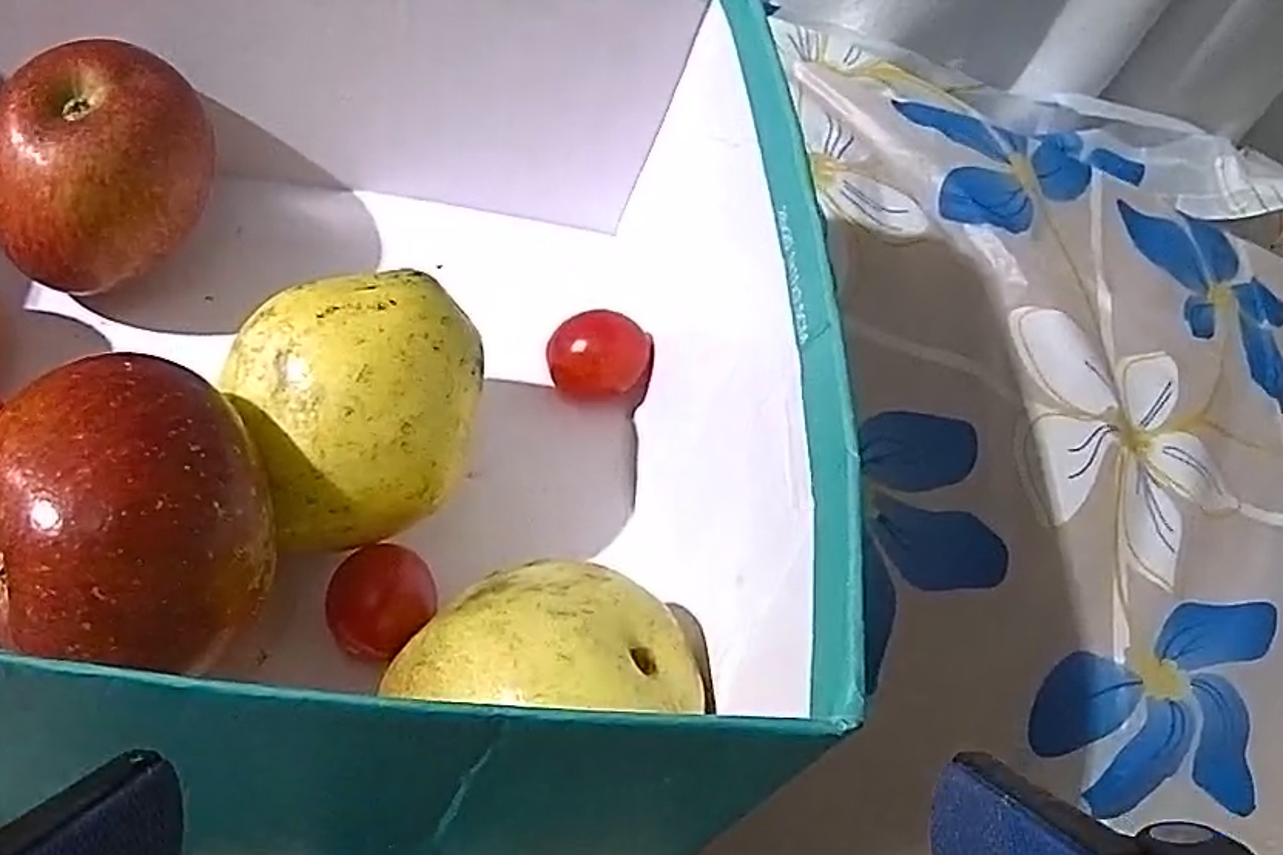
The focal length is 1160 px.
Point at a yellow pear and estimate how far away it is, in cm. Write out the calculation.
Location: (352, 386)
Edge pixels: (318, 281), (412, 523)
Apparent size = sqrt((412 - 318)^2 + (523 - 281)^2) = 260 px
True size: about 5.6 cm
Distance = focal length * true size / apparent size = 1160 * 5.6 / 260 = 25.0 cm
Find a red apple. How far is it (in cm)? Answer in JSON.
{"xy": [113, 503], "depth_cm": 19.7}
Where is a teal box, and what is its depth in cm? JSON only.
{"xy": [540, 107], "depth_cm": 31.0}
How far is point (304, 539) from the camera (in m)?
0.246
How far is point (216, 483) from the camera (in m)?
0.210
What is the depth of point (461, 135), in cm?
31.9
